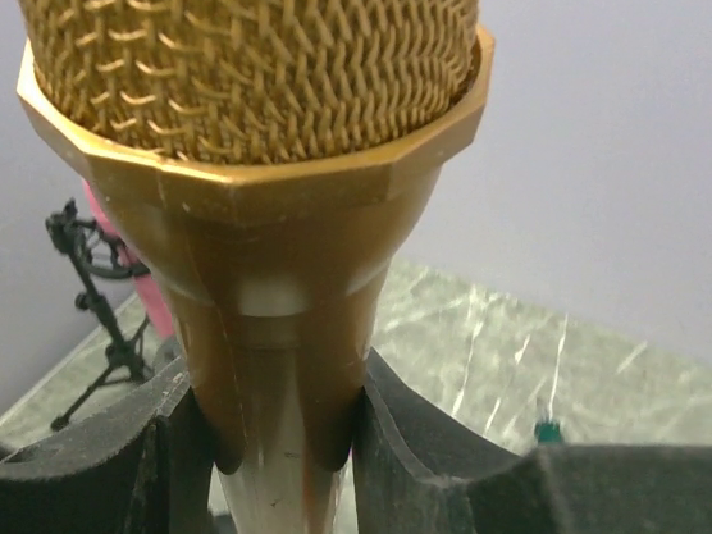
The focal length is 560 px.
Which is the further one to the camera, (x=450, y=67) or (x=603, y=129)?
(x=603, y=129)

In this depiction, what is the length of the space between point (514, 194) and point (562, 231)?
2.76 inches

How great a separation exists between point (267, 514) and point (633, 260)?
620 millimetres

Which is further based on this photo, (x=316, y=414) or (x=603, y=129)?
(x=603, y=129)

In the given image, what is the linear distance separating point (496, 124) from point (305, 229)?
1.984 feet

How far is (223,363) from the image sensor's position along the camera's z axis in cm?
8.4

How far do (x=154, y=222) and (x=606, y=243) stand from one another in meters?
0.661

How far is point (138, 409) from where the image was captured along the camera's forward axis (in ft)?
0.296

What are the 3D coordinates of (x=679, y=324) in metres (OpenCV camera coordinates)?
(0.368, 0.067, 0.668)

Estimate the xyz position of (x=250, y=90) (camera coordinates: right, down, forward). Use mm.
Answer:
(-10, -17, 52)

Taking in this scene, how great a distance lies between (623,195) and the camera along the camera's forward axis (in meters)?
0.604

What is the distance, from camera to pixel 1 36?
1.791ft

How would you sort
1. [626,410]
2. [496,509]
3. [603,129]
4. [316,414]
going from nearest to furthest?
1. [496,509]
2. [316,414]
3. [603,129]
4. [626,410]

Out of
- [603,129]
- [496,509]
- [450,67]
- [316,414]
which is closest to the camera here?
[496,509]

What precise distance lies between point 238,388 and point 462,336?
65.2 centimetres

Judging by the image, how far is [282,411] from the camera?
9.3cm

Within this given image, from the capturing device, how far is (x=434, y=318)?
2.431 feet

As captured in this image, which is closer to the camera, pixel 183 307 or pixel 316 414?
pixel 183 307

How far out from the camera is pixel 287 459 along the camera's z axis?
10.5 cm

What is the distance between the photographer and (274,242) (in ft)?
0.202

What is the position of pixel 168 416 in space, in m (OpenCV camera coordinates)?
(-0.031, 0.024, 0.088)

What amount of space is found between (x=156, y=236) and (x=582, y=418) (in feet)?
2.147

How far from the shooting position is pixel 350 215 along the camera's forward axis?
0.202ft
